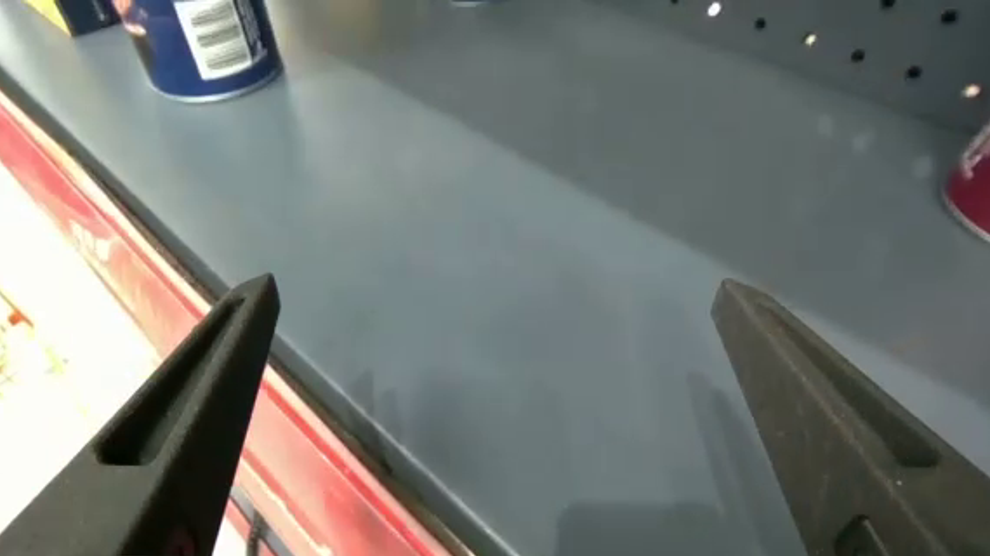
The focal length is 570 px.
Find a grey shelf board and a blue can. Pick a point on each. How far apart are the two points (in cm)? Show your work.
Grey shelf board: pixel (506, 172), depth: about 25.8 cm
Blue can: pixel (205, 42), depth: about 27.8 cm
Difference in the image plane: about 16.2 cm
Depth difference = 27.8 - 25.8 = 2.0 cm
Straight-line distance = sqrt(difference in the image plane^2 + depth difference^2) = sqrt(16.2^2 + 2.0^2) = 16.3 cm
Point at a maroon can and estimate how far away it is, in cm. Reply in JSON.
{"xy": [980, 190], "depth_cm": 23.3}
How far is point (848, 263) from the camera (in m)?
0.22
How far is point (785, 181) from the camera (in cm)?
25.7
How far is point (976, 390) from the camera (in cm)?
18.3
